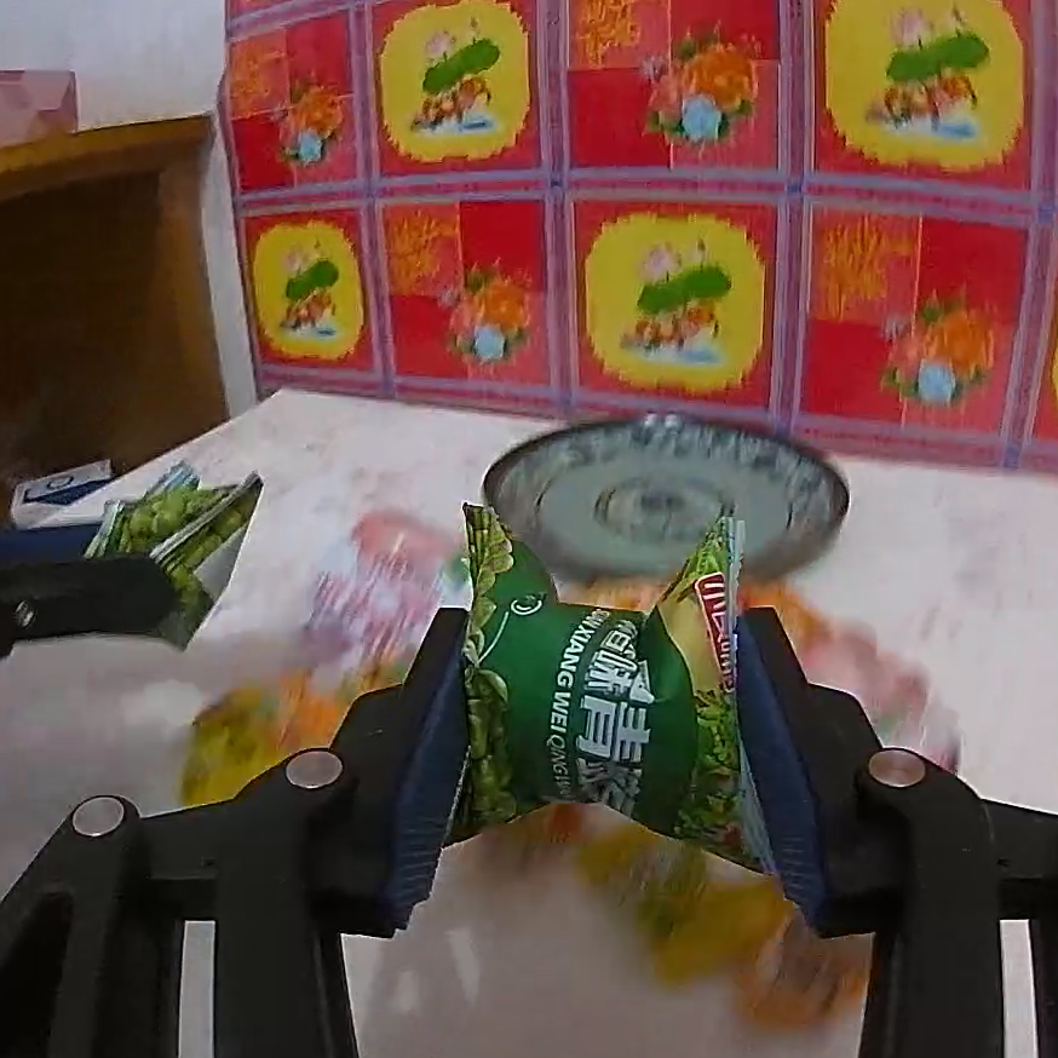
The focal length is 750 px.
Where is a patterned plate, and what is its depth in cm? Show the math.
Position in the image: (605, 499)
Edges: (485, 495), (849, 497)
Size in the image = √((849 − 485)² + (497 − 495)²) = 364 px
Real size ≈ 17.3 cm
Depth = focal length × real size ÷ size in the image = 750 × 17.3 ÷ 364 = 35.6 cm
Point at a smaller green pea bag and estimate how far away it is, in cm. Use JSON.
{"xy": [585, 701], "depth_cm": 10.1}
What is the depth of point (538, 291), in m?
0.480
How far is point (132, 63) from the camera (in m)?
0.527
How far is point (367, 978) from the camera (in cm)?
13.9
